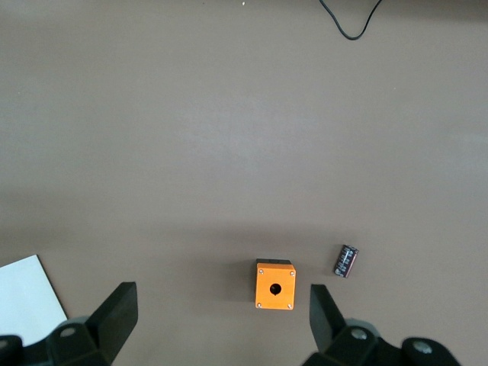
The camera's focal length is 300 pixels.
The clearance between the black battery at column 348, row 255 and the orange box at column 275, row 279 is 3.7 inches.
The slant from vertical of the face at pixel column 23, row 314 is 0 deg.
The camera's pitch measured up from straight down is 3 deg.
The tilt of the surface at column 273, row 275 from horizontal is 3 deg.
